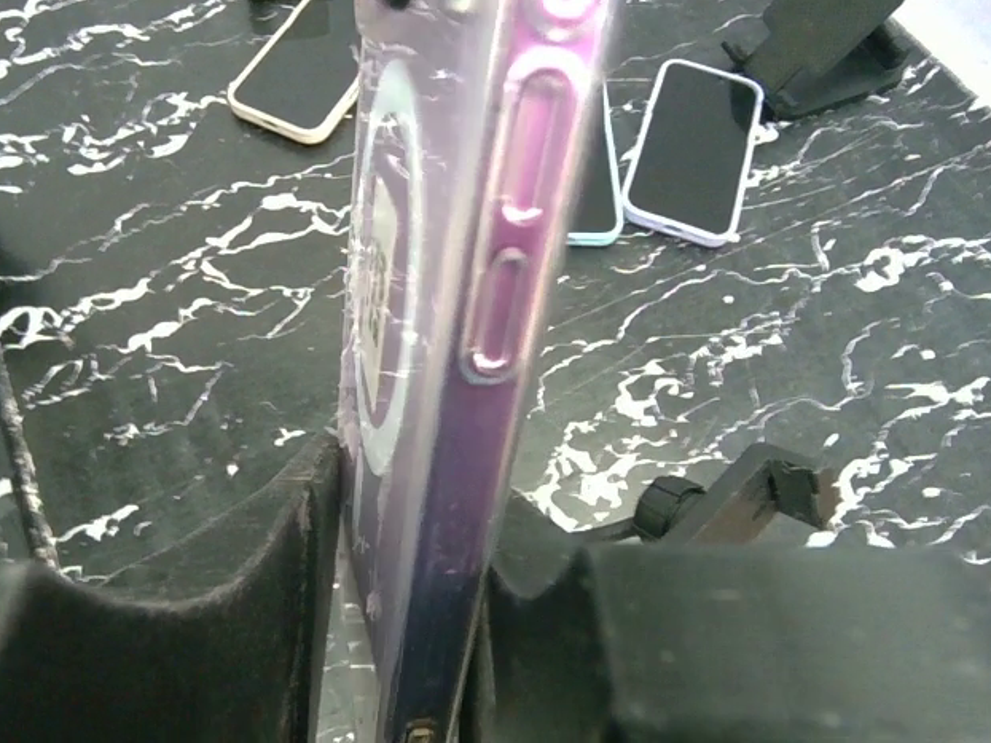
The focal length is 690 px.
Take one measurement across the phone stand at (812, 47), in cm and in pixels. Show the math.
Real span ≈ 13.5 cm
Edges: (725, 50), (904, 45)
Span in the image = sqrt((904 - 725)^2 + (50 - 45)^2) = 179 px
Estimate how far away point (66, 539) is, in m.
0.35
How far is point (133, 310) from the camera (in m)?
0.41
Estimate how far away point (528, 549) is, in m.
0.09
